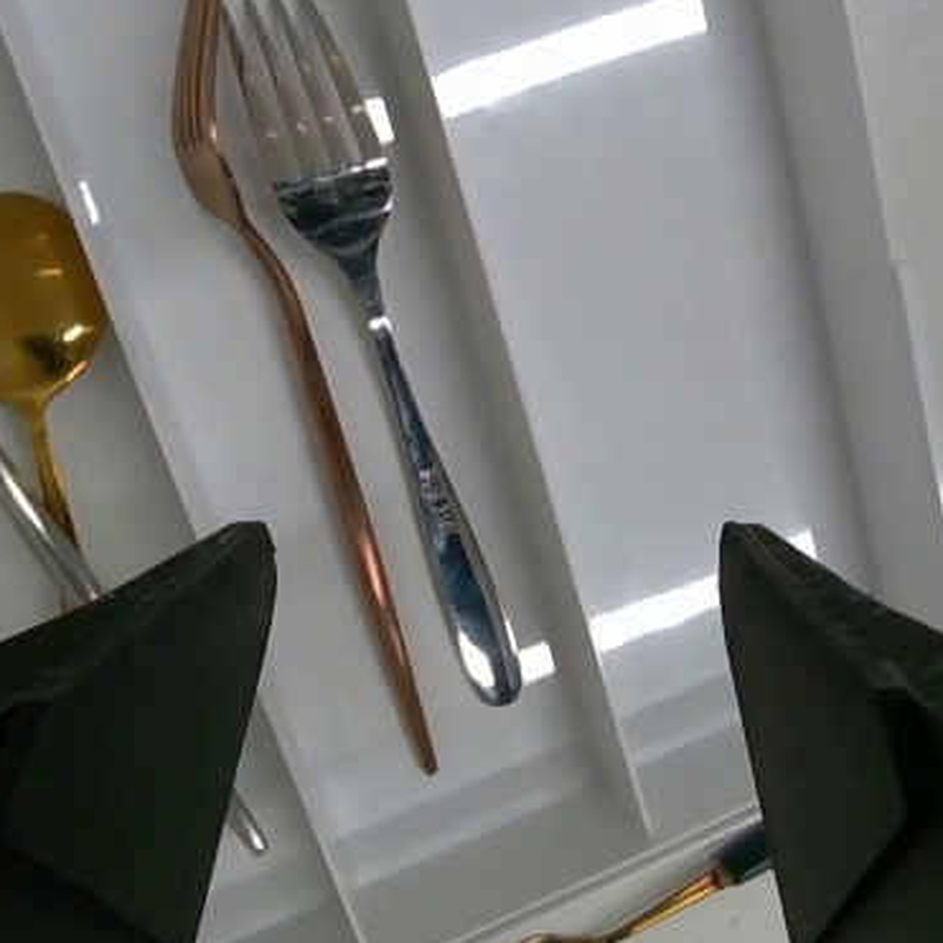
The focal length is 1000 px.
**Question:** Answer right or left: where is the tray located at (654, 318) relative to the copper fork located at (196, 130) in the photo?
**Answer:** Right

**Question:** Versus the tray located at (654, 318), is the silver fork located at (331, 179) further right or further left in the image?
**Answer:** Left

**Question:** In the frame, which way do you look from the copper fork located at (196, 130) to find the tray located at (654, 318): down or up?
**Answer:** Down

